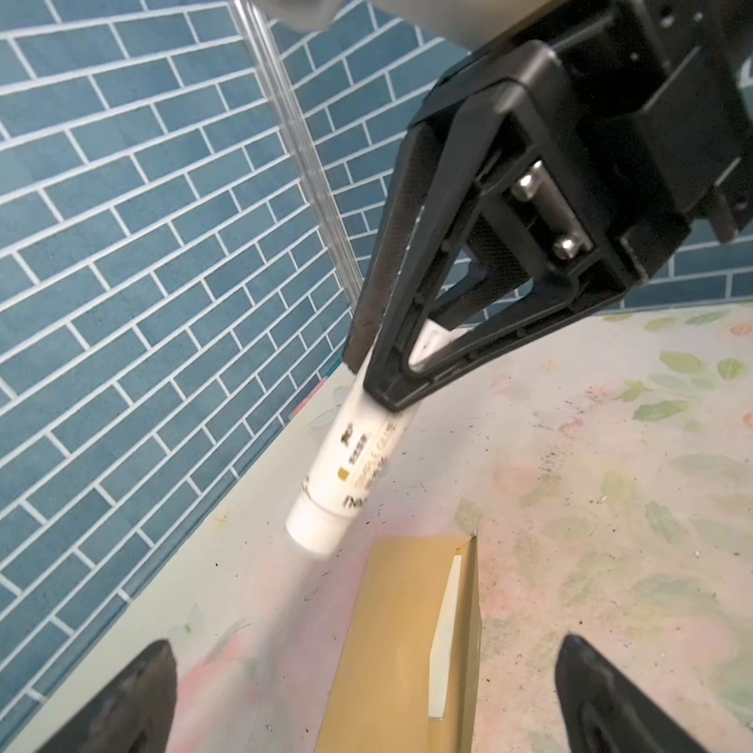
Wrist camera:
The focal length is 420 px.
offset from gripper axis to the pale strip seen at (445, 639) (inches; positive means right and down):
[2.9, 9.0]
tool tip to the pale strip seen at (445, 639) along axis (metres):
0.174
